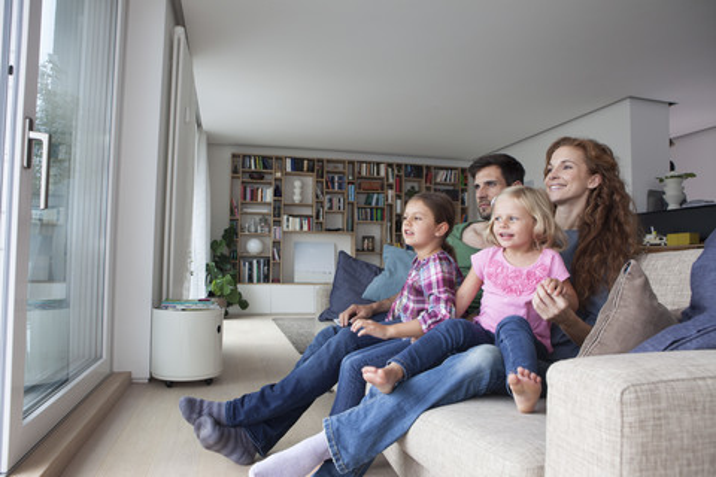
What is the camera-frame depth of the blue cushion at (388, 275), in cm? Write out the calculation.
Edge pixels: (398, 246), (373, 302)
True size parallel to the image plane ≈ 32.7 cm
Size in pixels = √((398 - 373)² + (302 - 246)²) = 61 px
Focal length ≈ 510 px
Distance = focal length · true size / size in pixels = 510 · 32.7 / 61 = 273.4 cm
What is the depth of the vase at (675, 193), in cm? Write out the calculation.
Edge pixels: (673, 176), (674, 209)
True size parallel to the image plane ≈ 31.0 cm
Size in pixels = √((674 - 673)² + (209 - 176)²) = 33 px
Distance = focal length · true size / size in pixels = 510 · 31.0 / 33 = 479.1 cm
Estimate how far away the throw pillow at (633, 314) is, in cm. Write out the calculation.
Edge pixels: (578, 356), (659, 301)
True size parallel to the image plane ≈ 21.2 cm
Size in pixels = √((659 - 578)² + (356 - 301)²) = 98 px
Distance = focal length · true size / size in pixels = 510 · 21.2 / 98 = 110.3 cm
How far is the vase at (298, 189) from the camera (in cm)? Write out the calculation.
Edge pixels: (298, 179), (297, 203)
True size parallel to the image plane ≈ 38.0 cm
Size in pixels = √((298 - 297)² + (203 - 179)²) = 24 px
Distance = focal length · true size / size in pixels = 510 · 38.0 / 24 = 807.5 cm
